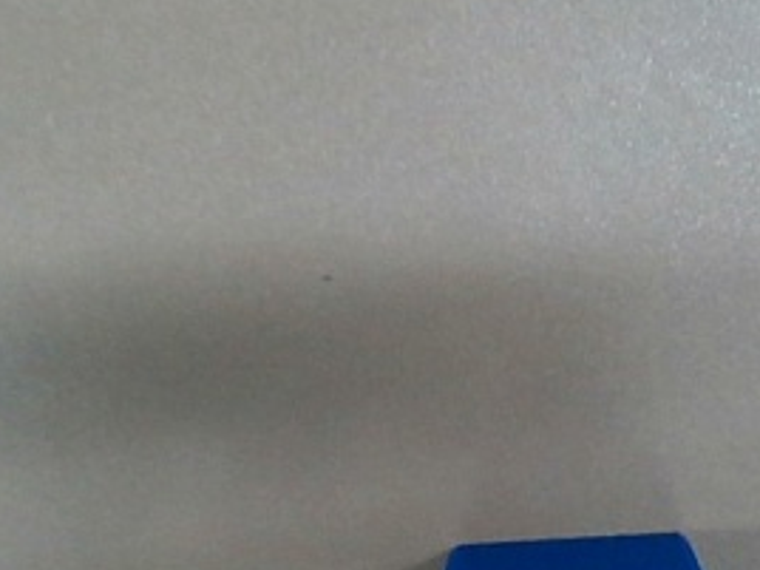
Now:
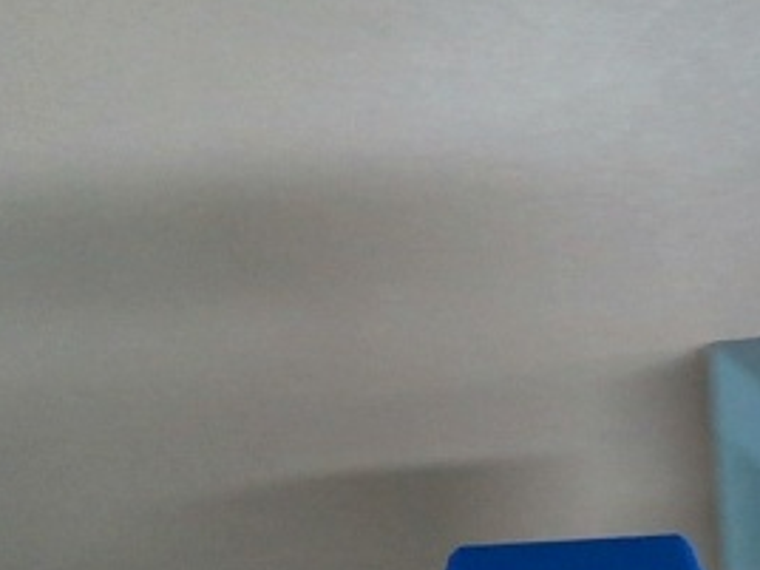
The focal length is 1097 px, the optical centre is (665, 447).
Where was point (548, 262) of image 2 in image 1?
out of view
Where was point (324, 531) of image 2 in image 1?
[674, 476]
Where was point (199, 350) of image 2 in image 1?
[494, 209]
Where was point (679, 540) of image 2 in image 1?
moved
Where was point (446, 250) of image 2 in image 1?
out of view
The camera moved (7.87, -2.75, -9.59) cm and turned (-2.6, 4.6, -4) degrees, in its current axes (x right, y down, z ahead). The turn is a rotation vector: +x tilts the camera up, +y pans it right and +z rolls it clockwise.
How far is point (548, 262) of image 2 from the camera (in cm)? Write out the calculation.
In image 1: out of view, so can't triangulate
Depth ≈ 29.0 cm
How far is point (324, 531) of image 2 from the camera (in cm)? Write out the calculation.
In image 1: (674, 476)
Lens distortion: small
Corrected for the turn = (674, 476) rotated by (2.6, -4.6, 4) degrees = (586, 424)
Disparity in x = 586 - 324 = 262 px
Pixels from centre = 586 - 665 = -79 px
Depth = (focal length · move right - pixels from centre · move ahead) / disparity = (1097 · 7.87 - (-79) · (-9.59)) / 262 = (8633.39 - 757.61) / 262 = 7875.78 / 262 = 30.1 cm
